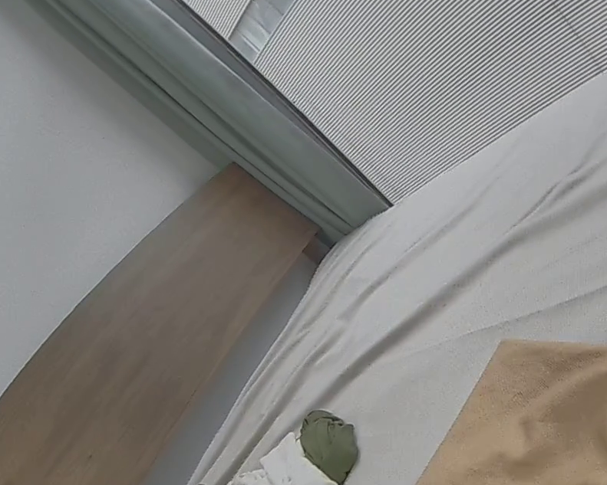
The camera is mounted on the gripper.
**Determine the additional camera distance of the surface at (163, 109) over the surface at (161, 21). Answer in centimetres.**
20cm behind.

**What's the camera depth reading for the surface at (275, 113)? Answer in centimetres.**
The surface at (275, 113) sits about 124cm away.

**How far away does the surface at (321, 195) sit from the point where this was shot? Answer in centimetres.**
Somewhere near 132cm.

